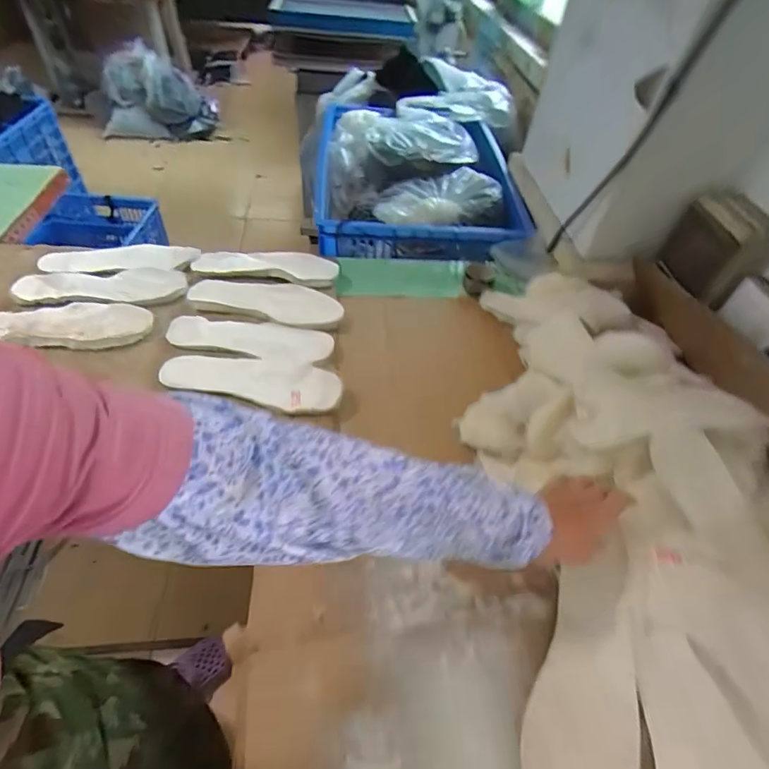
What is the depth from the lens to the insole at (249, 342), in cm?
73.7
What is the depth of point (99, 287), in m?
0.78
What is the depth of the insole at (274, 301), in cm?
79.6
